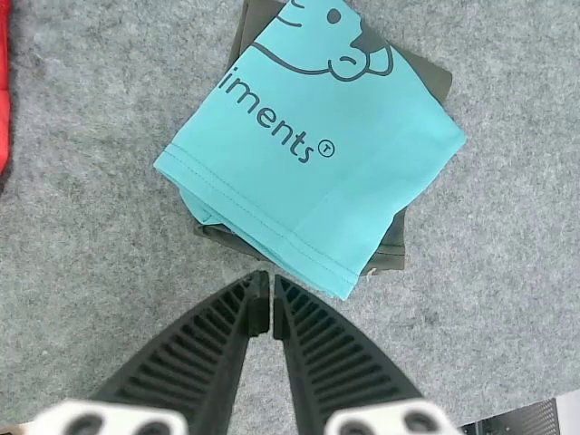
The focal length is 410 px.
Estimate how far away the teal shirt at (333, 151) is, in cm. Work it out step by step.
Physical size ~ 14.5 cm
Edges: (218, 82), (413, 199)
Size in the image = sqrt((413 - 218)**2 + (199 - 82)**2) = 227 px
Distance = focal length * physical size / size in the image = 410 * 14.5 / 227 = 26.2 cm
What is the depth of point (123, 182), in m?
0.27
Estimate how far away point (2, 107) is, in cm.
24.5
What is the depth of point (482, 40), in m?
0.34
